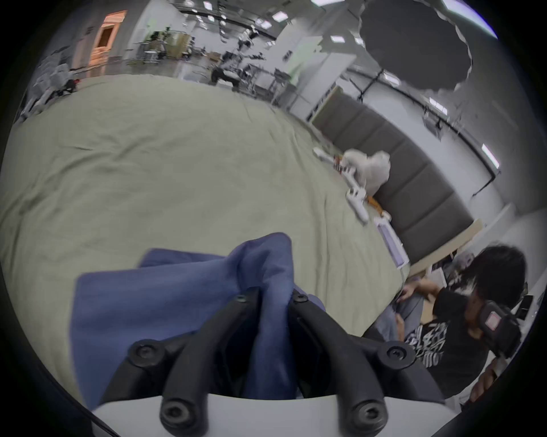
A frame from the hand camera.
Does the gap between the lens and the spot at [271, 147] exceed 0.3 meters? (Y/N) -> Y
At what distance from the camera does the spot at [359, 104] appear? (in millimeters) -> 699
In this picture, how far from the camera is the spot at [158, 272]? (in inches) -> 4.4
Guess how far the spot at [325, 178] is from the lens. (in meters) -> 0.488
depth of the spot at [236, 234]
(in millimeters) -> 204
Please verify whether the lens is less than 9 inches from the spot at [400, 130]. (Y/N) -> N
